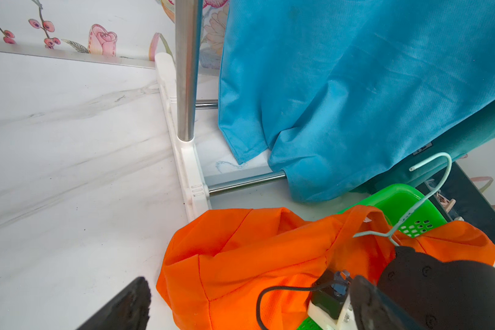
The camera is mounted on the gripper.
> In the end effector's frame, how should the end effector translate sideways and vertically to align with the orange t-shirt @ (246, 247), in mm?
4 mm to the left and 52 mm down
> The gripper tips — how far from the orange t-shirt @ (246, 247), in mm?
roughly 91 mm
